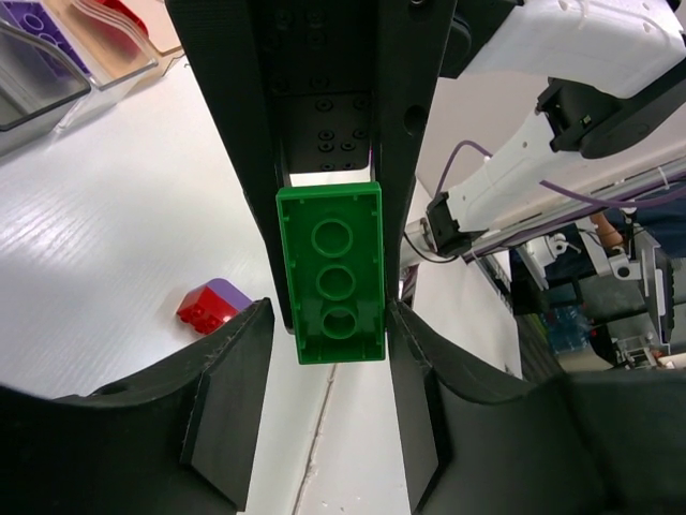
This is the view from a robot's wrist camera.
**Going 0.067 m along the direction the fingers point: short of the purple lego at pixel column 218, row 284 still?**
Yes.

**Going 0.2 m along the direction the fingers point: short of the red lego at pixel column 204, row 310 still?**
No.

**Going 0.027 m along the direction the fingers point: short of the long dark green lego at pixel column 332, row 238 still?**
No.

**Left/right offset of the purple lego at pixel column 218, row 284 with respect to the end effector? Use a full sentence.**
Measured sideways from the fingers, the position of the purple lego at pixel column 218, row 284 is 0.105 m to the left.

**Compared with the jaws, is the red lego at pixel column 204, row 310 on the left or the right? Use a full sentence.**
The lateral correction needed for the red lego at pixel column 204, row 310 is to the left.

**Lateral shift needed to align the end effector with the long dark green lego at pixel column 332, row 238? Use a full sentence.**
The left/right displacement of the long dark green lego at pixel column 332, row 238 relative to the tool tip is 0.002 m to the right.

